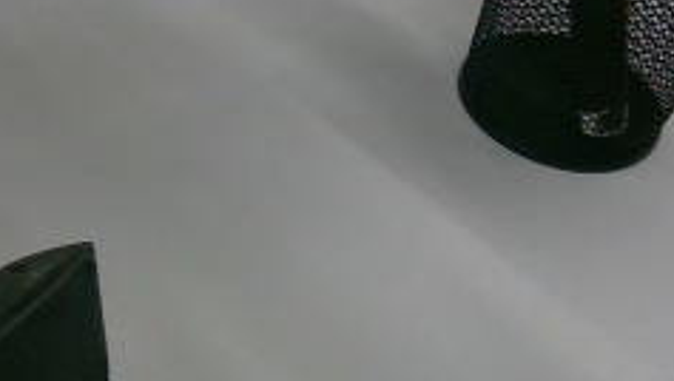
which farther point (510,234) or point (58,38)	point (58,38)
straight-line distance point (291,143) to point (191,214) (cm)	4.7
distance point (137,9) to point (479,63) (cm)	14.9
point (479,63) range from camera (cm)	23.5
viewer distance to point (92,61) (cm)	24.7
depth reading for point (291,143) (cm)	22.5
